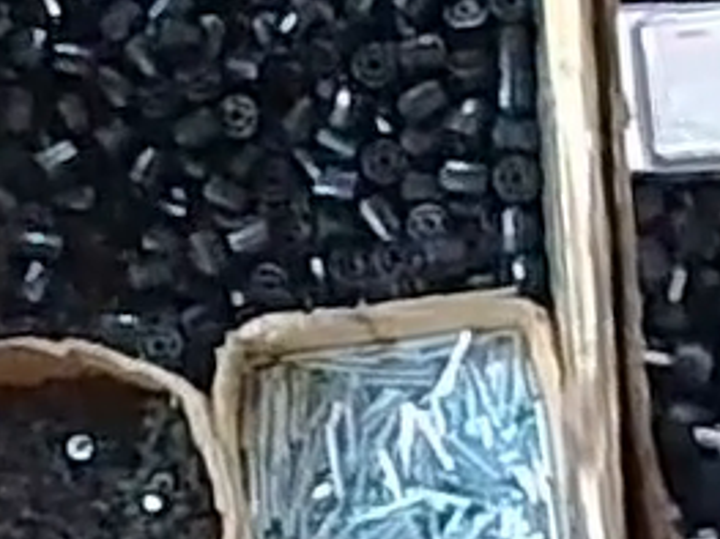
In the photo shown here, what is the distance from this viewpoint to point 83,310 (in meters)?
0.830

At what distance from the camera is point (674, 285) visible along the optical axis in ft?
2.623

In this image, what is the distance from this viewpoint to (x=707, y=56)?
2.682 ft

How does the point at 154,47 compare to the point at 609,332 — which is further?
the point at 154,47

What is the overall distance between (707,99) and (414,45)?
0.144m

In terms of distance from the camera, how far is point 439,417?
0.820 m

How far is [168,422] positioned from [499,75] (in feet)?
0.752

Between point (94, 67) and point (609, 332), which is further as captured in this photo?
point (94, 67)

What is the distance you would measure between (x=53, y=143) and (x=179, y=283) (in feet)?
0.311

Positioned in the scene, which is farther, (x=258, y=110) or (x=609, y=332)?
(x=258, y=110)

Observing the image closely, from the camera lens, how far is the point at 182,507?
2.596 feet

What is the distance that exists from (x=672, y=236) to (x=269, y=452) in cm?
21.6

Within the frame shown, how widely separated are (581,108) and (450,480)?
0.196 metres

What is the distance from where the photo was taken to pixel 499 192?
81.8 centimetres

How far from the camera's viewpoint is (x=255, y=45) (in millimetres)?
853

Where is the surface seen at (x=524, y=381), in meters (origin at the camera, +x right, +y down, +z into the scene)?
(0.079, 0.054, 0.820)

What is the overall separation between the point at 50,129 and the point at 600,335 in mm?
314

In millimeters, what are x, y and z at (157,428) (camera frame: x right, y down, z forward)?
(-96, 75, 812)

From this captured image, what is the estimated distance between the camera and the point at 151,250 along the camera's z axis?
84.4 cm

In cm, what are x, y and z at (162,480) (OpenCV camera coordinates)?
(-9.2, 9.8, 80.0)

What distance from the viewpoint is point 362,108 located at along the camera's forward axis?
0.841 m
